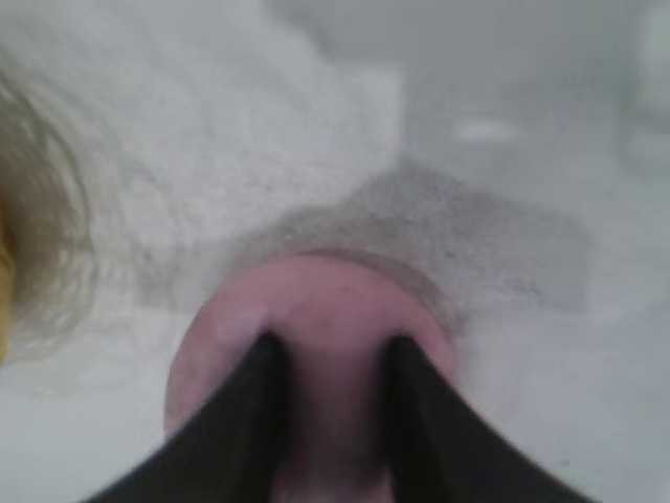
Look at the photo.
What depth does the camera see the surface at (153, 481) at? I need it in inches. It's about 2.7 in away.
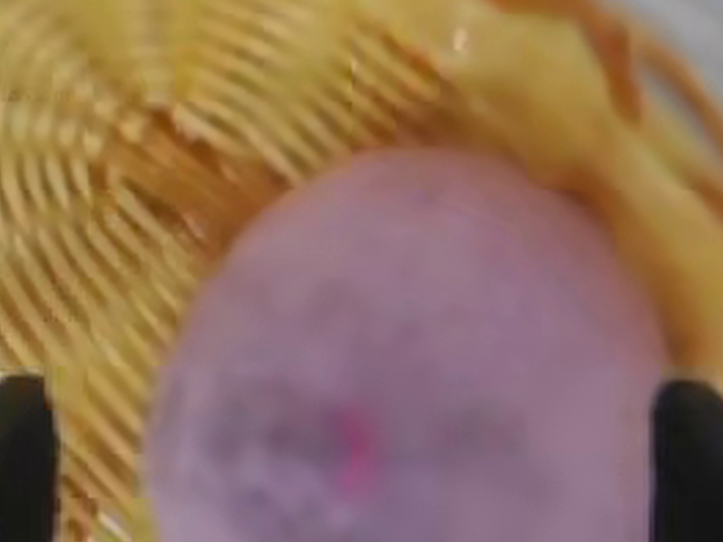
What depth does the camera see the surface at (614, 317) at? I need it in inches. It's about 7.3 in away.
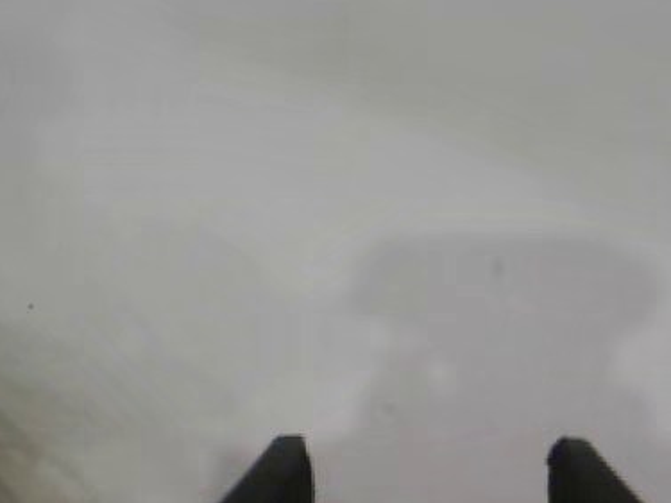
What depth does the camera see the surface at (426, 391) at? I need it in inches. It's about 10.9 in away.
